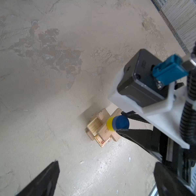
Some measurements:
Q: How much lateral travel brings the tool tip in line with the yellow cylinder near (109,124)? Tell me briefly.
A: From here, 9 millimetres to the right.
Q: Estimate the left/right move needed to align the gripper with the blue disc near (120,122). Tell me briefly.
A: 27 millimetres to the right, roughly.
Q: Forward gap along the approach axis between gripper tips and the blue disc near (120,122)? Tell me briefly.
A: The blue disc near (120,122): 98 millimetres.
